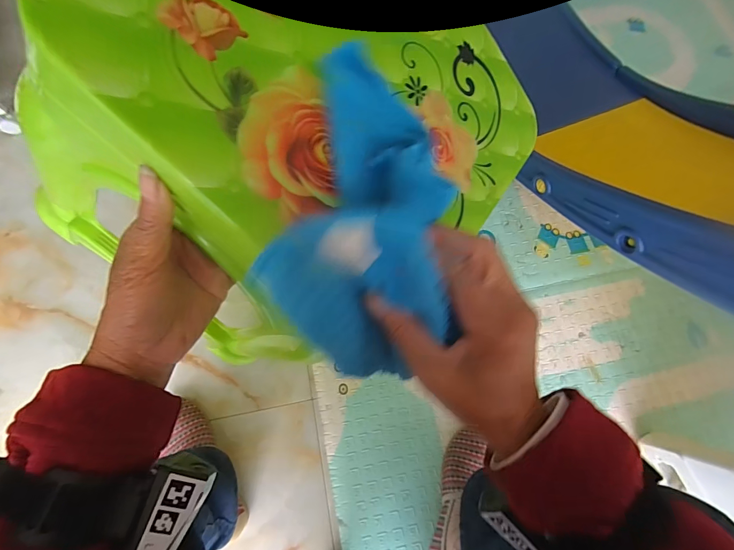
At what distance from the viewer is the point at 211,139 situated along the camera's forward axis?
191 mm

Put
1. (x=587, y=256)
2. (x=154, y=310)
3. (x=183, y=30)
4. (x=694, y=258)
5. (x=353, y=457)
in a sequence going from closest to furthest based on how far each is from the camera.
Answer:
1. (x=183, y=30)
2. (x=154, y=310)
3. (x=694, y=258)
4. (x=353, y=457)
5. (x=587, y=256)

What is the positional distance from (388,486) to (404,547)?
9.1 cm

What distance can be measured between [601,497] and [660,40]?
121.0 centimetres

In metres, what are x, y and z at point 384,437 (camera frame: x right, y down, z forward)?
(0.031, 0.288, 0.652)

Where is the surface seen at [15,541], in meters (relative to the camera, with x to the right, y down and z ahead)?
(-0.176, 0.134, 0.185)

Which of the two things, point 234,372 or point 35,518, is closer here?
point 35,518

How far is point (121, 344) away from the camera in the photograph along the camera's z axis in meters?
0.217

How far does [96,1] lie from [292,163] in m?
0.110

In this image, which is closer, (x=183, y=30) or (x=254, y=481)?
(x=183, y=30)

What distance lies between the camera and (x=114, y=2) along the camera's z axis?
17.1cm

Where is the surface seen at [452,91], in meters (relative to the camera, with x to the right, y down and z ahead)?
(0.065, -0.139, 0.279)

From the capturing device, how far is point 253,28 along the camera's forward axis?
204mm

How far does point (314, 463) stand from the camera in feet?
2.117

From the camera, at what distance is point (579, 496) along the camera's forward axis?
0.627 feet

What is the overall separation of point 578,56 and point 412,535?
3.616 feet

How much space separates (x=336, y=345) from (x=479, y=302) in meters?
0.083

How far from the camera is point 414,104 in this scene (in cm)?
26.0

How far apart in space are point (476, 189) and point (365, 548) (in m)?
0.594

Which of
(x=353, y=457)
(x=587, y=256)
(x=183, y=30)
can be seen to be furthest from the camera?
(x=587, y=256)

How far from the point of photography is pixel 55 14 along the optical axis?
0.522 ft

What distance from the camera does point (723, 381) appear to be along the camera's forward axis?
67.8 centimetres

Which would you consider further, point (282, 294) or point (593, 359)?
point (593, 359)
